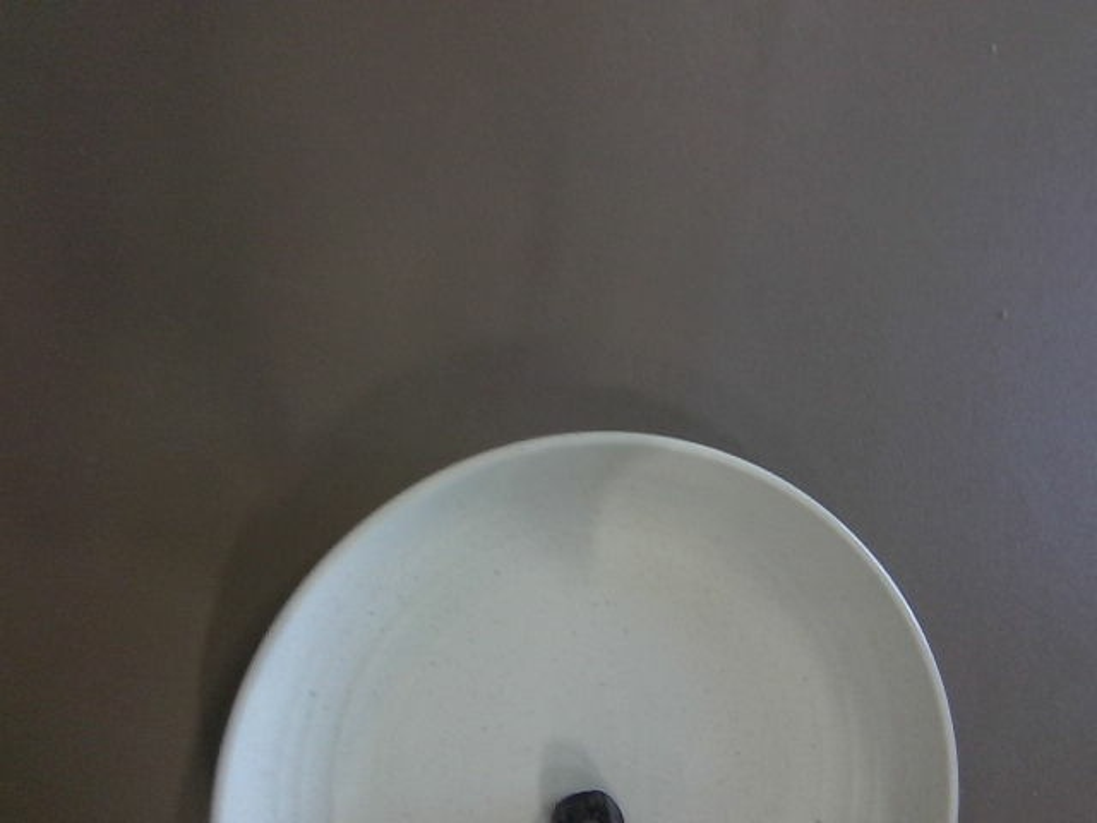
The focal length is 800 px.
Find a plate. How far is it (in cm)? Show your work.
Pixel: (619, 612)
Endpoints: (585, 432), (585, 789)
Span in the image = 789 - 432 = 357 px
Real span ≈ 10.7 cm
Distance from the camera = focal length × real span / span in the image = 800 × 10.7 / 357 = 24.0 cm
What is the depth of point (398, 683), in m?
0.232
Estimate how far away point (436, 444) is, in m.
0.241
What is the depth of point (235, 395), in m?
0.233
